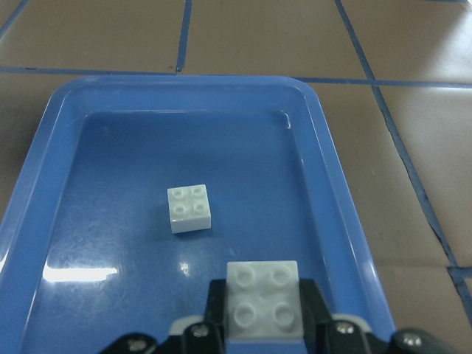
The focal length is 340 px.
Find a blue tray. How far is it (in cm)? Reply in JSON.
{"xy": [96, 269], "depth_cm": 25.8}
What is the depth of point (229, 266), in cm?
15.5
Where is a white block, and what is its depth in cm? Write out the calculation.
Position in the image: (189, 206)
Opposite edges: (186, 187), (192, 230)
Size in the image = sqrt((192 - 186)**2 + (230 - 187)**2) = 43 px
Real size ~ 3.6 cm
Depth = focal length * real size / size in the image = 340 * 3.6 / 43 = 28.5 cm
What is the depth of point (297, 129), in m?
0.351
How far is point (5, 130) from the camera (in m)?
0.343
